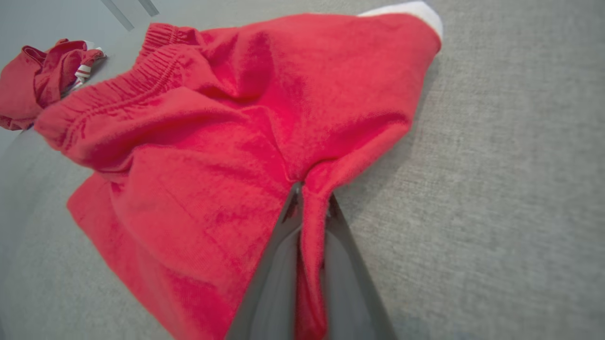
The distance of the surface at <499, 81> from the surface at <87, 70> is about 19.2 inches.
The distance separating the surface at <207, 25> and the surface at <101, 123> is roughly 8.2 inches.
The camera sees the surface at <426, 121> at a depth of 4.4 inches.
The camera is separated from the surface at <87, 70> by 13.2 inches.
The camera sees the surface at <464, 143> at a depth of 4.0 inches.
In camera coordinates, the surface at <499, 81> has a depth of 4.4 inches.
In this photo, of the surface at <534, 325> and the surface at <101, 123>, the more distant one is the surface at <101, 123>.
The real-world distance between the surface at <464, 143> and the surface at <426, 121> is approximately 0.8 inches.
